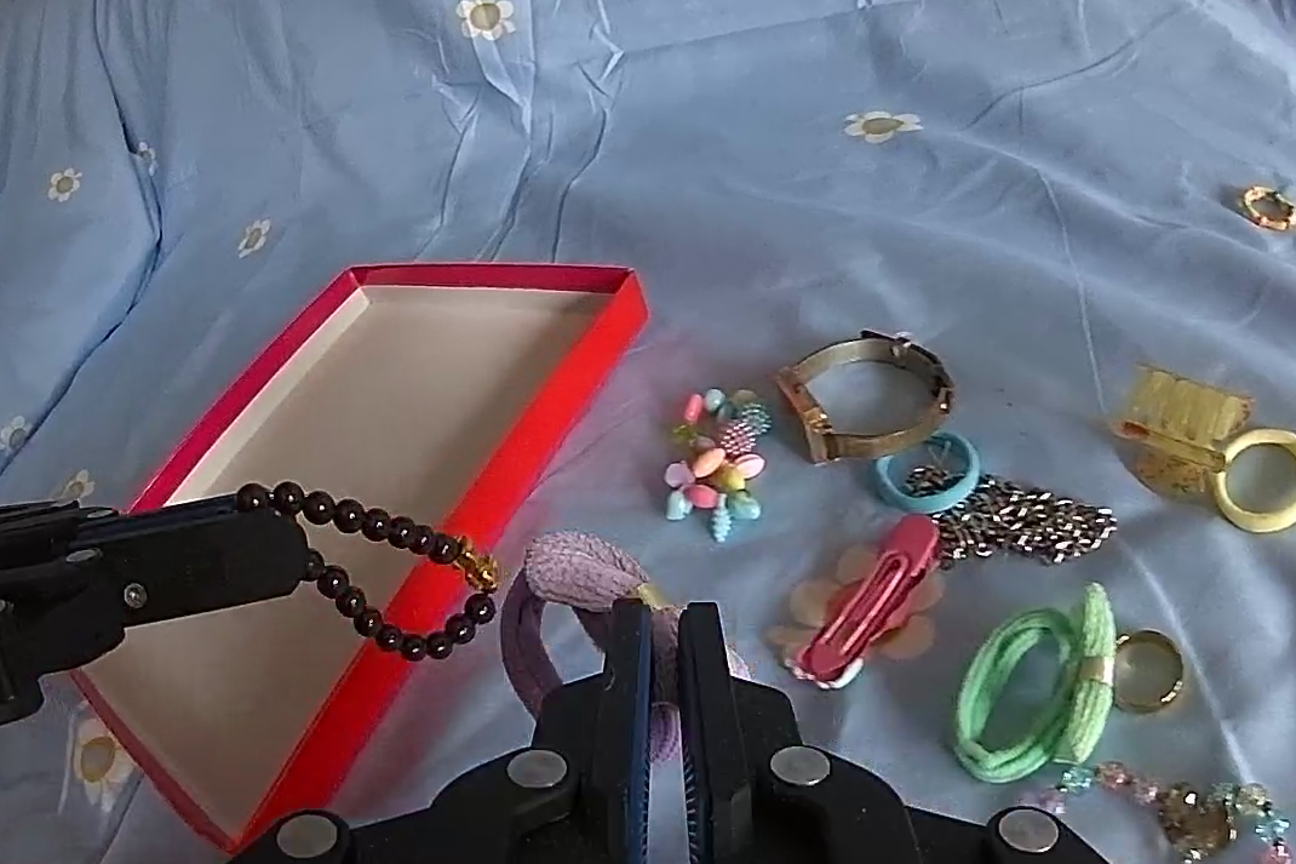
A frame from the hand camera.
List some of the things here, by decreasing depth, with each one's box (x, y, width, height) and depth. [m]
1. red white box: [78, 264, 568, 585], 0.351 m
2. colorful bead bracelet: [665, 388, 108, 155], 0.266 m
3. gold wristwatch: [775, 331, 179, 133], 0.247 m
4. silver metal chain: [904, 467, 214, 103], 0.210 m
5. pink hair clip: [787, 515, 153, 173], 0.196 m
6. gold ring: [1113, 630, 72, 84], 0.162 m
7. green hair tie: [954, 584, 163, 200], 0.142 m

